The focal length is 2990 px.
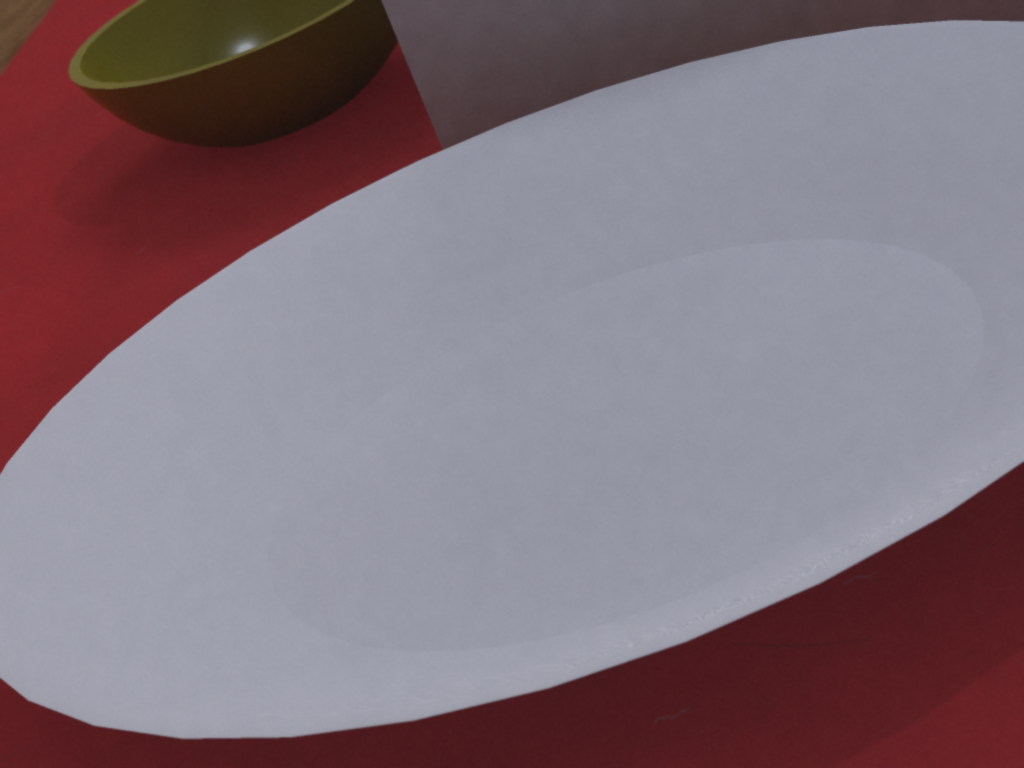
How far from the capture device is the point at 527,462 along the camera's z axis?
19.68 inches

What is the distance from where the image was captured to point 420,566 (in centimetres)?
48.1

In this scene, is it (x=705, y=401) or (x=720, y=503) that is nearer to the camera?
(x=720, y=503)

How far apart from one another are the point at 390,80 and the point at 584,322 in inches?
7.65

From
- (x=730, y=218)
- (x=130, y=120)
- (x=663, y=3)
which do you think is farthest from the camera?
(x=130, y=120)

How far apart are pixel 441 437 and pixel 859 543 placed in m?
0.132

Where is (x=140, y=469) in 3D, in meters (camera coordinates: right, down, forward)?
(-0.066, 0.015, 0.529)

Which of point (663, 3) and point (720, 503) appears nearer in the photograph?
point (720, 503)

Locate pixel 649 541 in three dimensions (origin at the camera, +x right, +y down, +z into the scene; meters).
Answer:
(0.021, 0.024, 0.460)

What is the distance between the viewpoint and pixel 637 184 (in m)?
0.569

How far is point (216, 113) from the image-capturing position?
0.692 meters

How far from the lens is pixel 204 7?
0.758m

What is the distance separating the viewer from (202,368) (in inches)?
21.83

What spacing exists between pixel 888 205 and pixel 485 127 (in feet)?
0.396

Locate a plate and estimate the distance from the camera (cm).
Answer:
(542, 399), 52.0 cm

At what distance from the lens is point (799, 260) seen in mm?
532

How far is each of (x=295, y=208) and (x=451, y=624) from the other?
22.3 centimetres

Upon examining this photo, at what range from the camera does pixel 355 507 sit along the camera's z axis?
0.509 m
